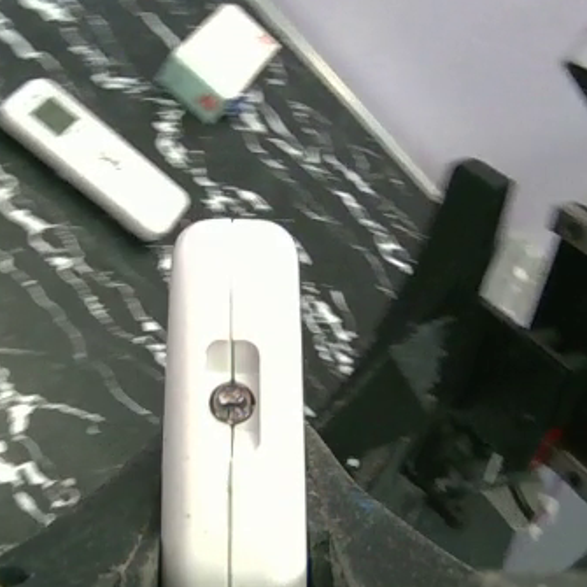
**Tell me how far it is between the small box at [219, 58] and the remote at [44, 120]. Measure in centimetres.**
around 18.4 cm

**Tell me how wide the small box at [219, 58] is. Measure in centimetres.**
around 6.1 cm

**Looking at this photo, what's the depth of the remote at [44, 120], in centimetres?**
around 49.5 cm

